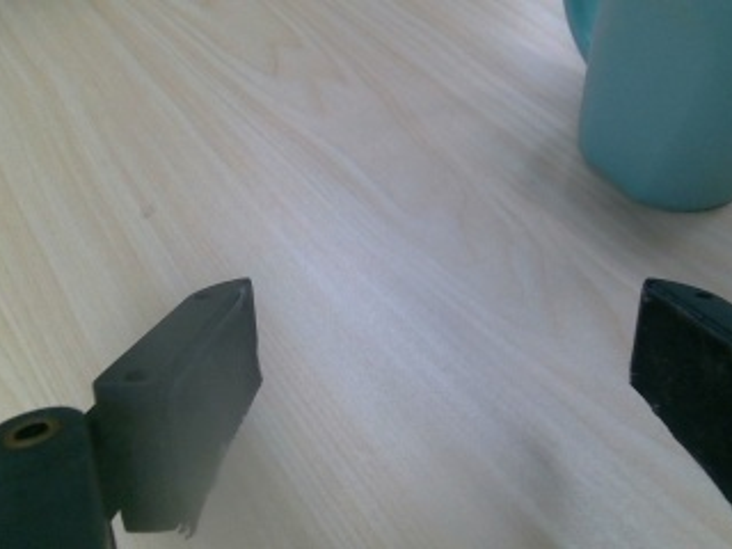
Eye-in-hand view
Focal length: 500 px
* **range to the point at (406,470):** 5.9 inches
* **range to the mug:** 5.1 inches
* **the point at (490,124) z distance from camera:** 8.5 inches
